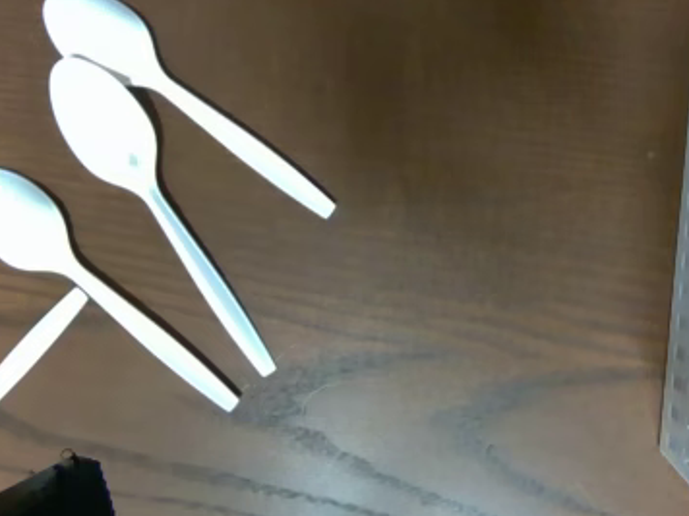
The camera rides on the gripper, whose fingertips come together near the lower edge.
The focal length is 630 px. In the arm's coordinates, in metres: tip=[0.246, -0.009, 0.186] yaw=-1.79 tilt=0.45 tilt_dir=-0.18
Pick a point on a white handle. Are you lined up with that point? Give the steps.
White handle: pixel (219, 296)
Where the gripper would land: (398, 340)
Error right in the picture ≈ -0.084 m
Error up in the picture ≈ 0.019 m
Picture right, in the arm's axes = (cos(yaw), sin(yaw)) = (cos(-1.79), sin(-1.79)) = (-0.217, -0.976)
Picture up, in the arm's axes = (-sin(yaw), cos(yaw)) = (0.976, -0.217)
Move = error right · picture right + error up · picture up = -0.084 · (-0.217, -0.976) + 0.019 · (0.976, -0.217) = (0.037, 0.078) m
Goal = tip + move = (0.246, -0.009) + (0.037, 0.078) = (0.283, 0.069) m
Distance to move = √(0.037² + 0.078²) = 0.086 m
Lined up (within 0.02 m)? 0.086 ≥ 0.02, so no
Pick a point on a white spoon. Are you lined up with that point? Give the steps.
White spoon: pixel (107, 128)
Where the gripper would land: (398, 340)
Error right in the picture ≈ -0.134 m
Error up in the picture ≈ 0.095 m
Picture right, in the arm's axes = (cos(yaw), sin(yaw)) = (cos(-1.79), sin(-1.79)) = (-0.217, -0.976)
Picture up, in the arm's axes = (-sin(yaw), cos(yaw)) = (0.976, -0.217)
Move = error right · picture right + error up · picture up = -0.134 · (-0.217, -0.976) + 0.095 · (0.976, -0.217) = (0.122, 0.110) m
Goal = tip + move = (0.246, -0.009) + (0.122, 0.110) = (0.368, 0.101) m
Distance to move = √(0.122² + 0.110²) = 0.164 m
Lined up (within 0.02 m)? 0.164 ≥ 0.02, so no
